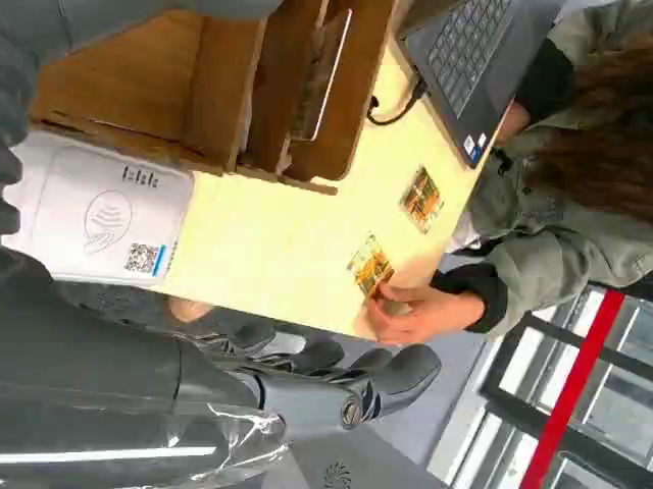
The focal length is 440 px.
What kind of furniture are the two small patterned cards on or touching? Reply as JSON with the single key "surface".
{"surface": "table"}
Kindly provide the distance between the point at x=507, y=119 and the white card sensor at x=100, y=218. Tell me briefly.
Approximately 683 mm.
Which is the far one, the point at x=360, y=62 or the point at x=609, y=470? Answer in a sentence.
I think the point at x=609, y=470.
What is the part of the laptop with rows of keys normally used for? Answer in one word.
Typing
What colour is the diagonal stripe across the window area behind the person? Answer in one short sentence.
The stripe is red.
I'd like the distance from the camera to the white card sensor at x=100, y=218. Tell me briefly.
Maybe 259 mm.
